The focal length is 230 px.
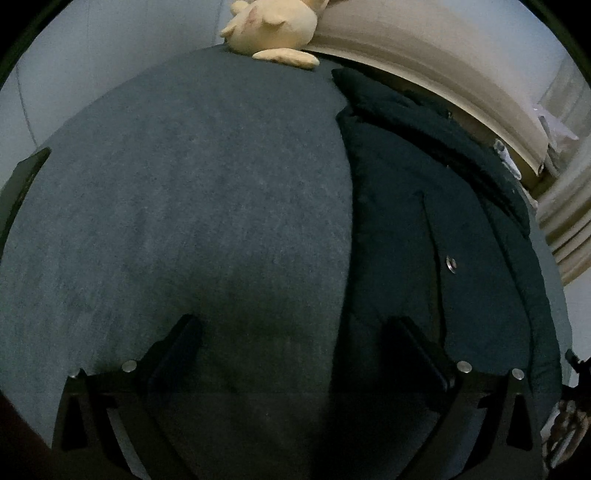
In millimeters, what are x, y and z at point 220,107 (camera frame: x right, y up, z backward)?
(-81, 155, -193)

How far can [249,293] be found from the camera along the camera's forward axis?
117 mm

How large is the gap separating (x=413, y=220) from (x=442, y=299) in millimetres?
70

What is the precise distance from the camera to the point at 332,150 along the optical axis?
19.9 cm

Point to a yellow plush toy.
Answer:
(273, 29)

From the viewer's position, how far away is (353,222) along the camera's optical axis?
6.36 inches

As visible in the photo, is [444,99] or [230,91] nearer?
[230,91]

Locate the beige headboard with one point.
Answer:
(424, 62)

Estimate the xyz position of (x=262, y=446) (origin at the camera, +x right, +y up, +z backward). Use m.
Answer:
(-0.016, -0.093, -0.079)

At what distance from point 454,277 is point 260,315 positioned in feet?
0.498

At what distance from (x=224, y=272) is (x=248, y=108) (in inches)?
7.35

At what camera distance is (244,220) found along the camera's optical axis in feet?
0.449

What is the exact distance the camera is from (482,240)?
19.2 cm

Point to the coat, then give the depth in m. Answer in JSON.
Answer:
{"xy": [436, 229], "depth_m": 0.171}

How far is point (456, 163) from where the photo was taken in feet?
0.792

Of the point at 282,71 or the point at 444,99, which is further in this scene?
the point at 444,99

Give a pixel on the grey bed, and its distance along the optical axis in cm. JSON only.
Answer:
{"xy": [192, 192], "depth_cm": 13.6}

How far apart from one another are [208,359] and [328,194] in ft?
0.453

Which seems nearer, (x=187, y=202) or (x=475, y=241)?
(x=187, y=202)

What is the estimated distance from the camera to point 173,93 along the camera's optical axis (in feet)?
0.632

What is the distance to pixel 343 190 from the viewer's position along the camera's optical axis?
0.175 m
